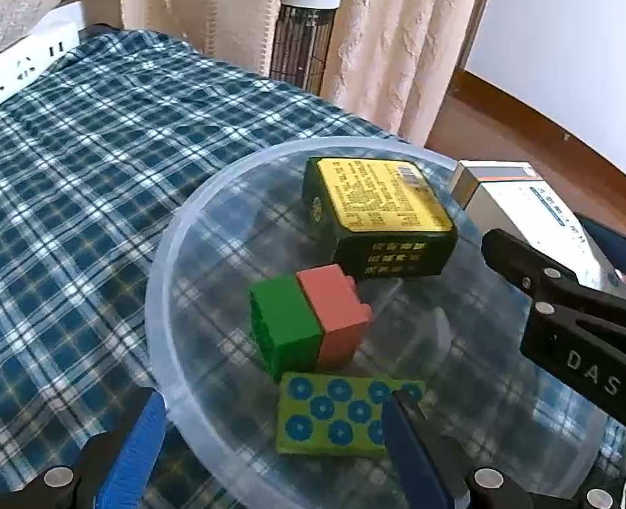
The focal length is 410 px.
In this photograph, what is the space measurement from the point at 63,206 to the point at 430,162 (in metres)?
0.225

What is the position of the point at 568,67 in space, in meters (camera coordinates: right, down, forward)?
(1.449, -1.059, 1.811)

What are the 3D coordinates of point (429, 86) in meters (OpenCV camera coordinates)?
(0.400, -0.566, 1.271)

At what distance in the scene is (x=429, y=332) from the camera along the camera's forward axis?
199 mm

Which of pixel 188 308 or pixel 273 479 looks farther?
pixel 188 308

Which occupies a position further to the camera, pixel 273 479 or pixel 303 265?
pixel 303 265

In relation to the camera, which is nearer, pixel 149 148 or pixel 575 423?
pixel 575 423

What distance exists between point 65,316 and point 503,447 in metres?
0.217

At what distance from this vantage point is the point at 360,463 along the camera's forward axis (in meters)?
0.150

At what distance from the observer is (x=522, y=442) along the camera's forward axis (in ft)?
0.547

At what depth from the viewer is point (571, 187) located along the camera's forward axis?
1891mm

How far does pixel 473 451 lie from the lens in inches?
6.34

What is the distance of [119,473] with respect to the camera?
0.237ft

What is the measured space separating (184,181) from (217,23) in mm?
345

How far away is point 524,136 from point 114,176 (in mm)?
2433

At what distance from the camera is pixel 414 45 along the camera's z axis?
106.0 centimetres

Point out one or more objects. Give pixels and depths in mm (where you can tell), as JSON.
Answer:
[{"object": "white power strip", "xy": [3, 78], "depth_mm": 278}, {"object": "clear plastic bowl", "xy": [163, 302]}, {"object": "yellow-and-green box", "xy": [377, 215], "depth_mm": 191}]

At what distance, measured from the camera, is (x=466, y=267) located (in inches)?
9.24
